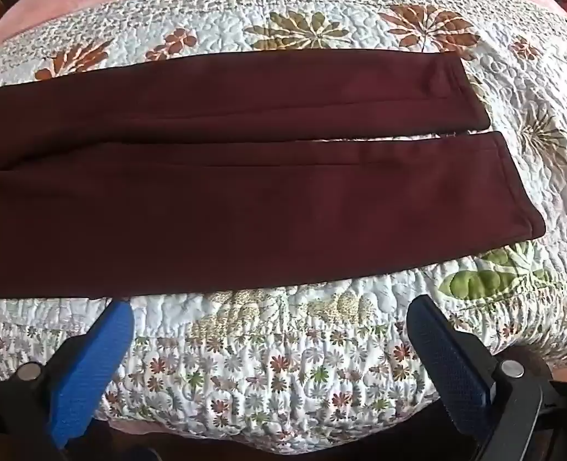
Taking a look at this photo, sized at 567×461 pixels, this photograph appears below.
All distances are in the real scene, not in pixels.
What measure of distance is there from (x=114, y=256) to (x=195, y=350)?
12.1cm

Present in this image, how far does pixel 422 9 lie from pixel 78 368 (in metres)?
0.624

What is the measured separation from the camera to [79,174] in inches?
13.14

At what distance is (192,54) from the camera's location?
42.4 centimetres

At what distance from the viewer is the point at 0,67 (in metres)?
0.484

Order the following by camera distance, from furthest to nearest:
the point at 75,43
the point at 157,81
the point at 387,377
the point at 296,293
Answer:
the point at 75,43, the point at 157,81, the point at 296,293, the point at 387,377

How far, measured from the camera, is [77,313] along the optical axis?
279 mm

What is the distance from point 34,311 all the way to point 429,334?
36.0cm

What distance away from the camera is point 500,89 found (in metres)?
0.369

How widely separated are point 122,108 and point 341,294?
0.329 m

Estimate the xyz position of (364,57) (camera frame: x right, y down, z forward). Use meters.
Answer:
(0.108, -0.223, 0.391)

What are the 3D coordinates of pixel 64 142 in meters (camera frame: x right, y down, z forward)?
(-0.270, -0.104, 0.342)

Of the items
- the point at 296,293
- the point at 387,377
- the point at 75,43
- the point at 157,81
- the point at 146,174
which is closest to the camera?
the point at 387,377

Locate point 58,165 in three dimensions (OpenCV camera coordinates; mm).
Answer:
(-274, -73, 339)

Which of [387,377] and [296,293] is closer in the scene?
[387,377]

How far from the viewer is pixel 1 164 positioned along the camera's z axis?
1.110 feet

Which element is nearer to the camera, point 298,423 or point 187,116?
point 298,423

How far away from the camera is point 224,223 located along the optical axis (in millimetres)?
307

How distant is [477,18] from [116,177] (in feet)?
2.066

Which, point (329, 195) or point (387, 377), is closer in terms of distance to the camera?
point (387, 377)

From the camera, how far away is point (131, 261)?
0.294 m

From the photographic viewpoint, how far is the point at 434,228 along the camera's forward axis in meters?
0.292

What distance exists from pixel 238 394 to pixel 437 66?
437mm
